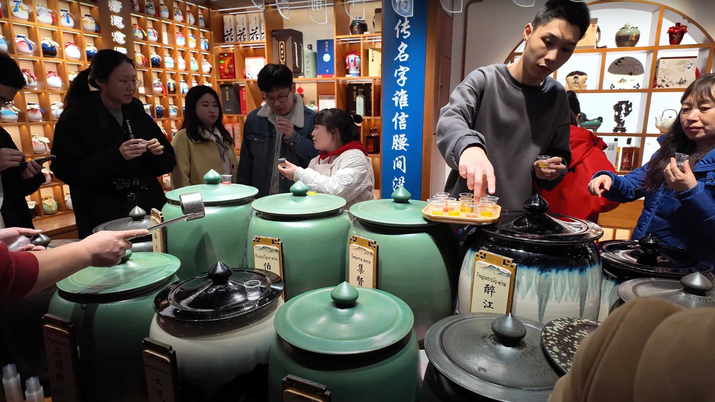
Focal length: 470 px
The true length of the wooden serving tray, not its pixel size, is 1 foot.
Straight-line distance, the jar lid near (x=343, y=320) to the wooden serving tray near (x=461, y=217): 2 feet.
